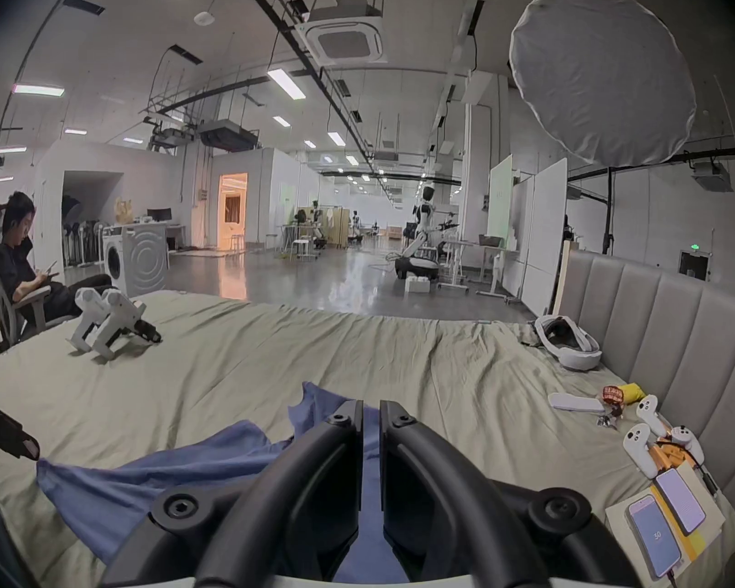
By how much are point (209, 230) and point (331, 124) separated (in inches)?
178.73

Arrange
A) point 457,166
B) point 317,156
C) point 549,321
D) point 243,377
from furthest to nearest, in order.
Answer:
1. point 317,156
2. point 457,166
3. point 549,321
4. point 243,377

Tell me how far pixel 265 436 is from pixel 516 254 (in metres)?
3.911

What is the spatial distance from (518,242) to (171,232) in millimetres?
7955

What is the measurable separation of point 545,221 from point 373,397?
116.62 inches

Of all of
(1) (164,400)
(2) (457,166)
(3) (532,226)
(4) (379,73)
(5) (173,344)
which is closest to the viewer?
(1) (164,400)

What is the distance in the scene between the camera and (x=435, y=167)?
253.41 inches

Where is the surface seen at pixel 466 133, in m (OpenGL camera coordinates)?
(2.273, 3.723, -4.998)

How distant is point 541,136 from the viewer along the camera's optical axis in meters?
4.800

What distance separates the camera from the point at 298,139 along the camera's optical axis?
6.633 meters

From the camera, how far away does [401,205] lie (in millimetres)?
6536

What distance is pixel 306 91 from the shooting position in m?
4.464

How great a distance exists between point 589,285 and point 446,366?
63.5cm

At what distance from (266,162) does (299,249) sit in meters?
2.865

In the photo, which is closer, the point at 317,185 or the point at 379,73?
the point at 379,73

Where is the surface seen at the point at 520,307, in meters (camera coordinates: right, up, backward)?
(2.019, -0.176, -3.053)

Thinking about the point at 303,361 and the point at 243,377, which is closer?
the point at 243,377

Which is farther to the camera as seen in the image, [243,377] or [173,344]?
[173,344]

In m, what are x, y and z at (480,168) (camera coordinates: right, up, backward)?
(2.477, 2.781, -4.974)

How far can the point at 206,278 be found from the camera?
3.631m

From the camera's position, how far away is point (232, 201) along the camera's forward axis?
6681 millimetres

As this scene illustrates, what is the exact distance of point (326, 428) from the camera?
8.1cm

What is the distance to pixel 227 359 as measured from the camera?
0.580 m
